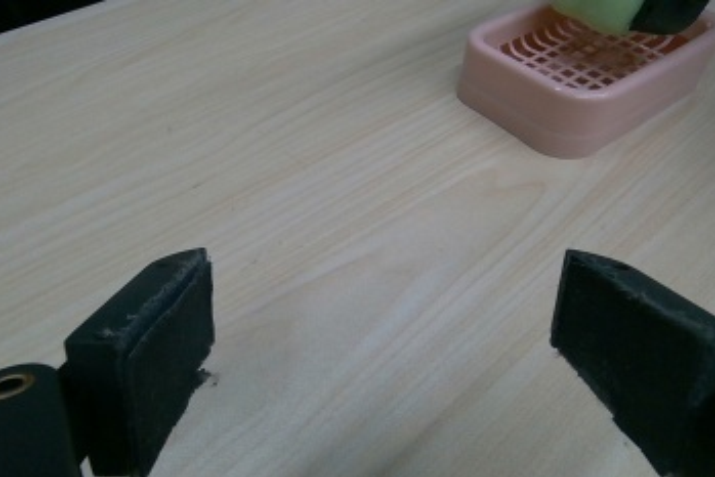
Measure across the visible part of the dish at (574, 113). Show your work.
True size: about 12.4 cm
Edge pixels: (460, 76), (693, 87)
Size in the image = sqrt((693 - 460)^2 + (87 - 76)^2) = 233 px
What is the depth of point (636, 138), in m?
0.224
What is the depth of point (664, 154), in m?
0.216
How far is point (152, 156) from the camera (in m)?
0.235
